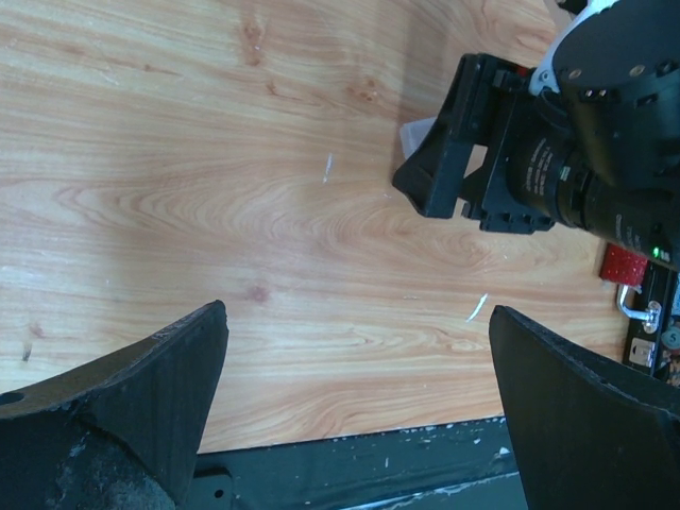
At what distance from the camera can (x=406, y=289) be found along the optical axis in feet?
1.261

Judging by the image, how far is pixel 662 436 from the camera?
64mm

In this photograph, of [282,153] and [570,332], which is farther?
[570,332]

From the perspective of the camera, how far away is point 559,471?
0.315 ft

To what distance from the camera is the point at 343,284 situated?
358mm

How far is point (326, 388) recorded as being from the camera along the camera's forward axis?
36.4cm

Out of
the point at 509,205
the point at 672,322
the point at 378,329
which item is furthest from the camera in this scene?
the point at 672,322

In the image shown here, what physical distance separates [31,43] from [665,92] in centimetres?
30.2

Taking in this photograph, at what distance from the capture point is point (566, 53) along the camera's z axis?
0.174 m

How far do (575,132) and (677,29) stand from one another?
0.048 meters

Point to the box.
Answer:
(417, 135)

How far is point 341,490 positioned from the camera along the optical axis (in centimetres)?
38.2

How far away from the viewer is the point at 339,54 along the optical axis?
0.332 meters

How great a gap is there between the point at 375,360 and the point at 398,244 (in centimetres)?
9.8

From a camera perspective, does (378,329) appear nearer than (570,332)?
Yes

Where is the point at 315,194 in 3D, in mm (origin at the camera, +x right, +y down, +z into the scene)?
(-18, -44, 338)

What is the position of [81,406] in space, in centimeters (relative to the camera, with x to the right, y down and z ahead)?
(-4.0, 2.3, 7.2)

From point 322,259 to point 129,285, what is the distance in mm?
132
